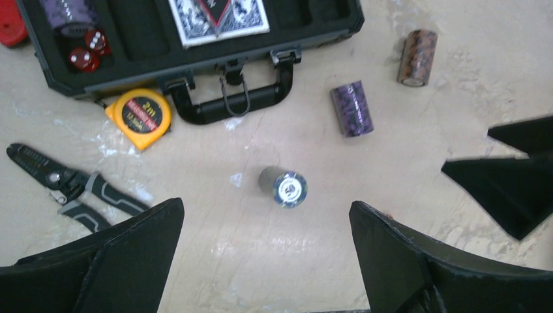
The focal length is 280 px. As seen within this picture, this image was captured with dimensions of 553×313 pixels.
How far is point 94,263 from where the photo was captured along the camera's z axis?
75 millimetres

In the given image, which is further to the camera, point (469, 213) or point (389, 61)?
point (469, 213)

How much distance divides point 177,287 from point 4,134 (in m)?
0.24

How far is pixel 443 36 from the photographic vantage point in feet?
1.42

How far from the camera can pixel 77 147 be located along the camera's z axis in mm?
300

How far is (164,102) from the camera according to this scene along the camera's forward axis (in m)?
0.30

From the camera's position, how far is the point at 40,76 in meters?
0.29

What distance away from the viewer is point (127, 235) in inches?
3.64

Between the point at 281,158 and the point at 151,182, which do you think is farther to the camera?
the point at 281,158

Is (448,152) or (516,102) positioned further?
(516,102)

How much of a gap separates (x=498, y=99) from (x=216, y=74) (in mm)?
469

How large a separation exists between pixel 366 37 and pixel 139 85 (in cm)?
30.2

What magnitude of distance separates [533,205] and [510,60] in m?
0.40

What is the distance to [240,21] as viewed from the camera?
0.28 metres

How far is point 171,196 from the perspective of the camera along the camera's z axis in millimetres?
332

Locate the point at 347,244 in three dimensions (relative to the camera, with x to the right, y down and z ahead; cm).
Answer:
(9.8, 12.6, 40.6)

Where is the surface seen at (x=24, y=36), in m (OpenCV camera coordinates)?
(-0.257, -0.122, 0.280)

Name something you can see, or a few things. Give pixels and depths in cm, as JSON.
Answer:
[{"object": "card deck", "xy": [218, 13], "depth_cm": 27.1}, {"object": "case handle", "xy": [235, 104], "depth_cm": 32.3}, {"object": "yellow tape measure", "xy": [139, 117], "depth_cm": 29.8}]
